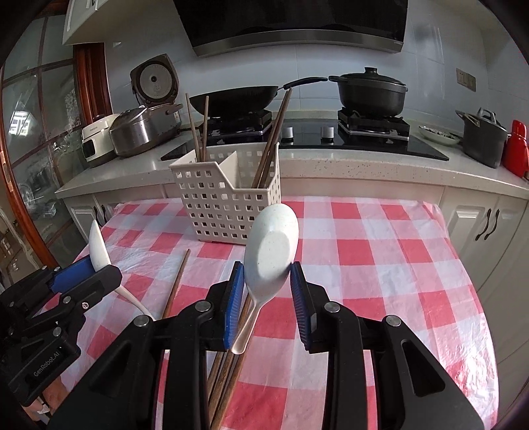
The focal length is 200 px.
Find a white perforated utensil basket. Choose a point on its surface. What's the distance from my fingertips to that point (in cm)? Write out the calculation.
Where the fingertips would meet: at (267, 274), depth ≈ 12.9 cm
White perforated utensil basket: at (219, 200), depth ≈ 28.7 cm
Ahead = object depth − fingertip depth = 28.7 − 12.9 = 15.8 cm
Right of the fingertips ≈ -6.8 cm
Down from the fingertips ≈ -6.2 cm
Total distance = √(ahead² + right² + down²) = √(15.8² + (-6.8)² + (-6.2)²) = 18.3 cm
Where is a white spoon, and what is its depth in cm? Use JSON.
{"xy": [274, 232], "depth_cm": 11.7}
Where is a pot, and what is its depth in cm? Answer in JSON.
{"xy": [368, 93], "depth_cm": 44.5}
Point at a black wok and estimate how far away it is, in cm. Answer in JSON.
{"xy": [235, 102], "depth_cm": 52.2}
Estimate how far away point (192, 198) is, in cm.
29.8
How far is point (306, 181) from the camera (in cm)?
41.9
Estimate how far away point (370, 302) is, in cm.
21.9
